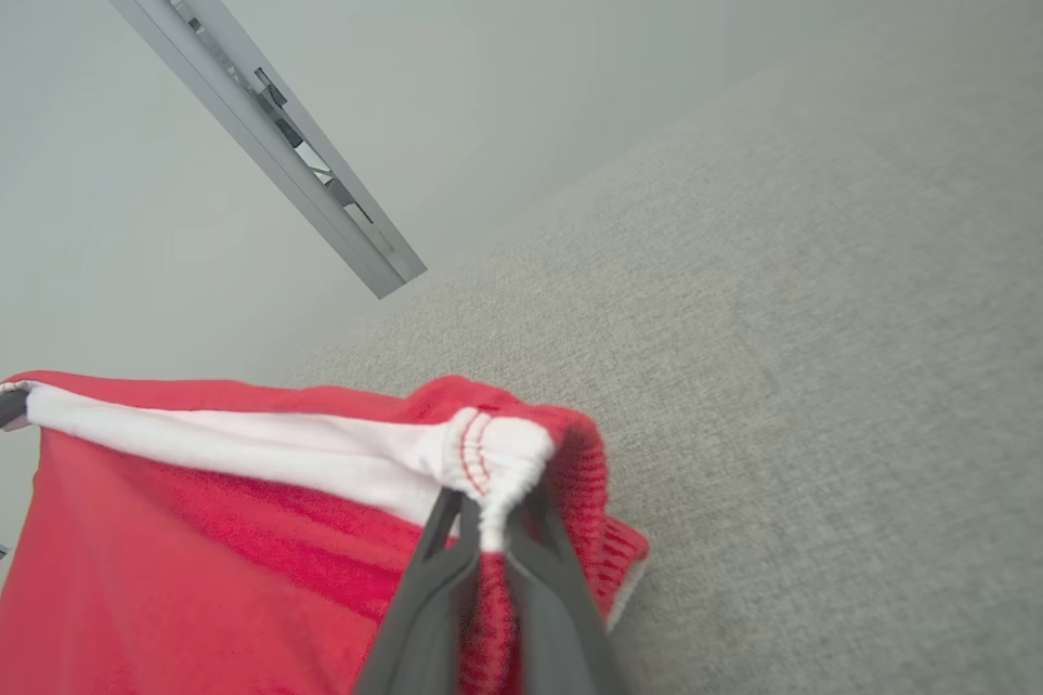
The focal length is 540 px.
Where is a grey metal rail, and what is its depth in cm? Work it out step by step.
Pixel: (281, 140)
Opposite edges: (247, 153), (301, 104)
Size in pixels = √((301 - 247)² + (153 - 104)²) = 73 px
Physical size ≈ 7.6 cm
Depth = focal length × physical size / size in pixels = 540 × 7.6 / 73 = 56.2 cm
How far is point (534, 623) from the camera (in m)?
0.067
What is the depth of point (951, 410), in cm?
10.1
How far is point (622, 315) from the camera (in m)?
0.179
